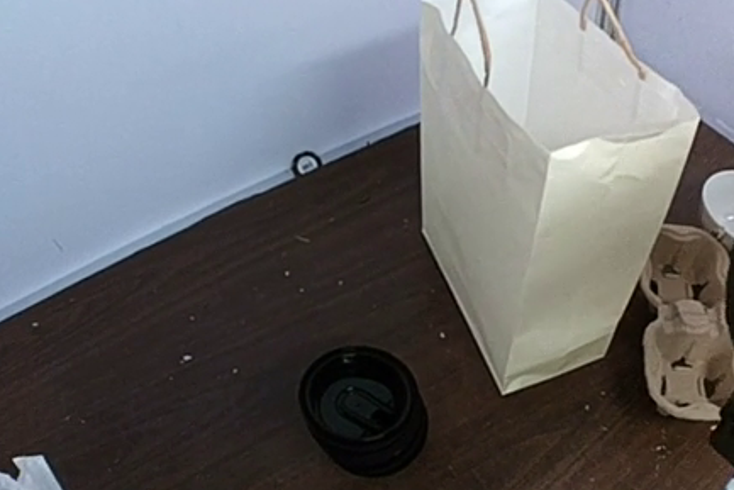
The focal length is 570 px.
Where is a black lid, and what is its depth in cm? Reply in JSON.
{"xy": [361, 402], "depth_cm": 42.8}
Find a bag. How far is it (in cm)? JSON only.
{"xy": [599, 151], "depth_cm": 29.8}
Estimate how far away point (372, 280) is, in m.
0.585
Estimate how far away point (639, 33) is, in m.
0.824
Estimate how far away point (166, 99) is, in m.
0.584
